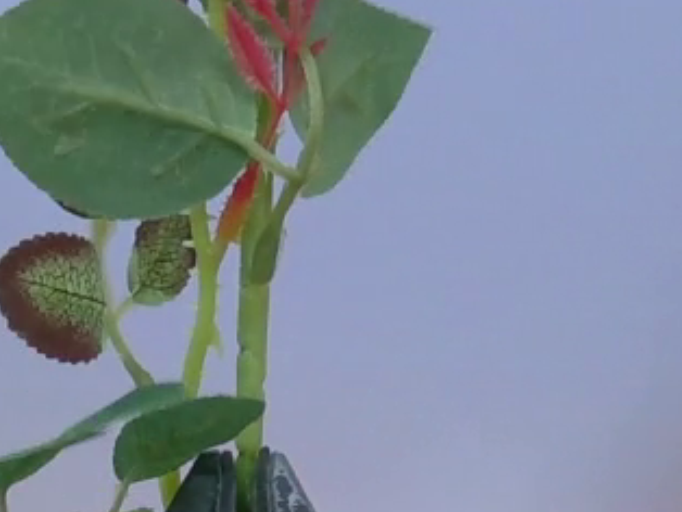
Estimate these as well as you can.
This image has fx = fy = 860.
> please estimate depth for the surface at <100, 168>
118 mm.
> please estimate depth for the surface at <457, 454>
630 mm.
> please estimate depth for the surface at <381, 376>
614 mm.
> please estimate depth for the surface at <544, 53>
531 mm.
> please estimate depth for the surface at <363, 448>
641 mm.
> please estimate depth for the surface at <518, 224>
559 mm.
